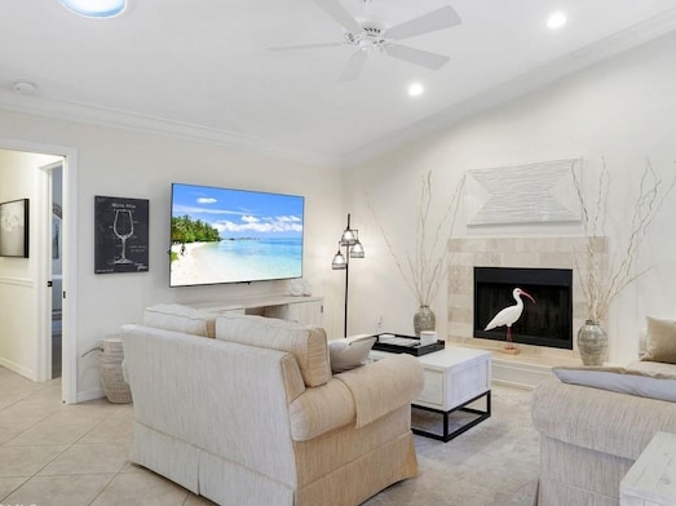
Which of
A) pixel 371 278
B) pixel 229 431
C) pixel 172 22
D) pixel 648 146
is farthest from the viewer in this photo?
pixel 371 278

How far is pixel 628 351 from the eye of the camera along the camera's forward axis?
4435mm

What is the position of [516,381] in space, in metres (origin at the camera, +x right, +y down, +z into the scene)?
(1.72, 1.24, 4.73)

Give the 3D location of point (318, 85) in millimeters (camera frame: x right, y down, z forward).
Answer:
(-175, -1539, 4601)

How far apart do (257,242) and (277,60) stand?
2026mm

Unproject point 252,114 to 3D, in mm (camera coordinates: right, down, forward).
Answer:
(-834, -1365, 4948)

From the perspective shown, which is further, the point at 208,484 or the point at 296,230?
the point at 296,230

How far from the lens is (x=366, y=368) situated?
252cm

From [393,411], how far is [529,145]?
3517 millimetres

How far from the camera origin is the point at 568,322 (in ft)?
15.7

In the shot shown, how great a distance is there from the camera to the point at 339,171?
6.63 meters

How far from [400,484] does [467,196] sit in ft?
11.4

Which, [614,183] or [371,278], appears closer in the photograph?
[614,183]

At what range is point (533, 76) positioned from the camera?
193 inches

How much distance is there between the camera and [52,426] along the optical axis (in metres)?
3.73

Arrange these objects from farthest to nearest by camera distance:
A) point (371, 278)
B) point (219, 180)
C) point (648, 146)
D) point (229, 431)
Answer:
point (371, 278) > point (219, 180) > point (648, 146) > point (229, 431)

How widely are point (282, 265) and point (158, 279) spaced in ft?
4.71

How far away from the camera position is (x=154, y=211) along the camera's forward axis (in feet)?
15.5

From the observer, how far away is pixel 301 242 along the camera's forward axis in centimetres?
596

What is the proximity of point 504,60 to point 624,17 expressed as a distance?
3.29 feet

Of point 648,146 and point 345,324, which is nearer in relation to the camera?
point 648,146

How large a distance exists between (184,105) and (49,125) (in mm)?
1062

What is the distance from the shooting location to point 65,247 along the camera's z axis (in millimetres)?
4205
